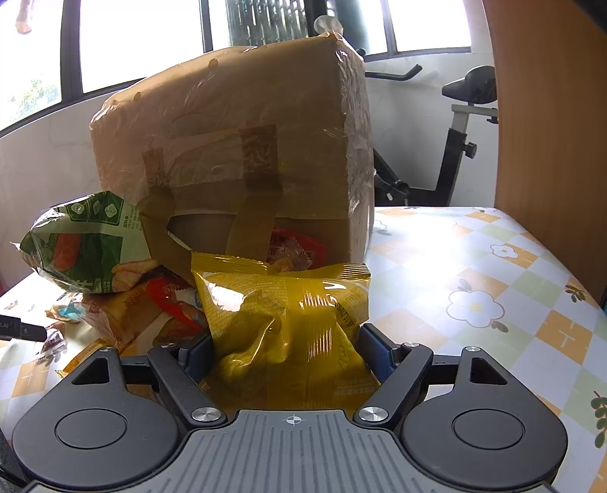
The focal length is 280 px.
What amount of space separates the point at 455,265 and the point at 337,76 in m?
0.24

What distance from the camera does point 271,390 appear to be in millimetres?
106

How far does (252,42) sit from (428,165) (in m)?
1.28

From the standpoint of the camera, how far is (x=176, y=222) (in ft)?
0.81

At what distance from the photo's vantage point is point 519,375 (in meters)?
0.14

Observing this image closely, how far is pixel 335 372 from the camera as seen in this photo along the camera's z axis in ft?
0.35

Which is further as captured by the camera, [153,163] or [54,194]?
[54,194]

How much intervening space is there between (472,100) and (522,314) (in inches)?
31.15

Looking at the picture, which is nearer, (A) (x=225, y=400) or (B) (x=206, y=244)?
(A) (x=225, y=400)

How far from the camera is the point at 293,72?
6.22 inches

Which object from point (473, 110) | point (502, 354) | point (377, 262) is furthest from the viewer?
point (473, 110)

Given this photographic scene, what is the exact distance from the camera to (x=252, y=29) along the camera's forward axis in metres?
1.31

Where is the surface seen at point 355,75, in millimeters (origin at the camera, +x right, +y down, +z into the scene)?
(51, -158, 195)

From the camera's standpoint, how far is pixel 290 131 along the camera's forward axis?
0.18 m

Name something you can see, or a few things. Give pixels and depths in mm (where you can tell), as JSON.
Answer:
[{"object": "taped cardboard box", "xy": [242, 148], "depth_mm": 197}, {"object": "yellow snack bag", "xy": [285, 303], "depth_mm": 116}, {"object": "exercise bike", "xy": [462, 124], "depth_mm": 732}, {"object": "wooden panel", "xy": [549, 113]}]

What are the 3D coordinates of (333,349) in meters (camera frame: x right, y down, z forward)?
(0.016, 0.033, 0.109)

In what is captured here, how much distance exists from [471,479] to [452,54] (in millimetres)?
1366

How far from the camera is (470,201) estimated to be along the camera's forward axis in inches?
39.54
